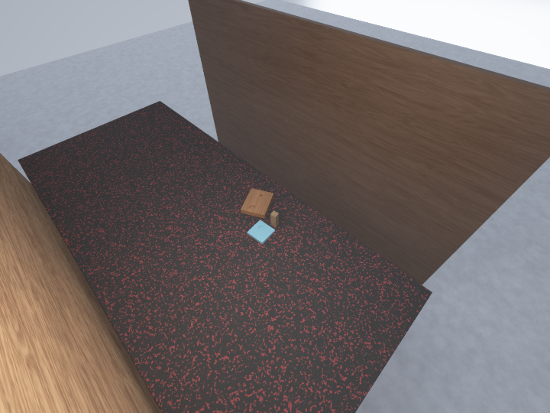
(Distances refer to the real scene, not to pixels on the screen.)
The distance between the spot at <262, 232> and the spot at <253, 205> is 113 mm.
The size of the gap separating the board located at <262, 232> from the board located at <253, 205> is 16 mm.
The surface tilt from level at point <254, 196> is 0 deg.
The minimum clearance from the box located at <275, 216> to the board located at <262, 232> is 11 mm.
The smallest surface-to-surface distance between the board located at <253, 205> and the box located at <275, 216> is 33 mm.
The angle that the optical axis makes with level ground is 50 deg.
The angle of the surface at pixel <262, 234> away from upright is 89 deg.
